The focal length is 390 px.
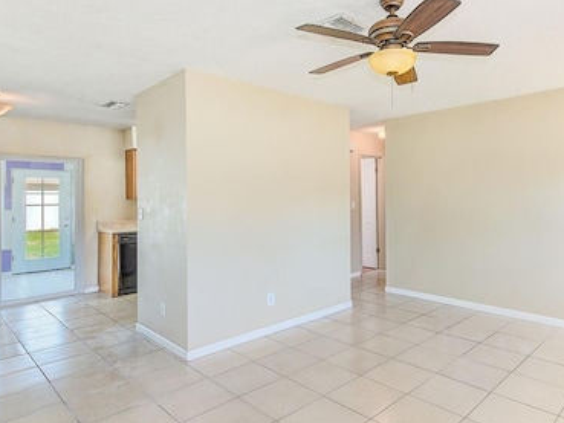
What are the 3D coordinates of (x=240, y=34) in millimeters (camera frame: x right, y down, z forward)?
(-266, -1220, 2714)

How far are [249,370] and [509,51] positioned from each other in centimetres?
330

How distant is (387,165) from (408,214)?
0.80m

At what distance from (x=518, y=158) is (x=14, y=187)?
6.75 meters

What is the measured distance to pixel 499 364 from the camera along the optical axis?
3.14 meters

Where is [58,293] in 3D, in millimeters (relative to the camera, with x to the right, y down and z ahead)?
(-3174, 1189, 6095)

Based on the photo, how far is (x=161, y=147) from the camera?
3931mm

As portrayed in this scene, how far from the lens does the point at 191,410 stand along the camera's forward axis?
108 inches

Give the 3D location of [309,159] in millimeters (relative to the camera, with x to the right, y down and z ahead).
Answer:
(343, -603, 4504)

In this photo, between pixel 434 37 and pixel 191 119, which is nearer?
pixel 434 37

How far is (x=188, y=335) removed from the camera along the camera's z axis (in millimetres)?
3575

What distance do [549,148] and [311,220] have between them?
2.74 m

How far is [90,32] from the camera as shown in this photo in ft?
9.12

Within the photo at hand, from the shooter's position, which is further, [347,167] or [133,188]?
[133,188]

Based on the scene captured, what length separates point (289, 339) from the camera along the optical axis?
3.95 meters

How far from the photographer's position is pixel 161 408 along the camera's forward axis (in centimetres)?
280

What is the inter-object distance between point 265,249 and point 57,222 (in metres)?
4.01

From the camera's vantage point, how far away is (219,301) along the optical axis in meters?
3.77

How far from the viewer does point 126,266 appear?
616 cm

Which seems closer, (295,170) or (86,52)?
(86,52)

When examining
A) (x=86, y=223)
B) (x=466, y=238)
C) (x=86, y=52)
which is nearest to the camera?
(x=86, y=52)

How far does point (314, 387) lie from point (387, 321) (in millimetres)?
1727

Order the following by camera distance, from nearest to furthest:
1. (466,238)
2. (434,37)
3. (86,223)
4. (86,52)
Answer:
(434,37) < (86,52) < (466,238) < (86,223)
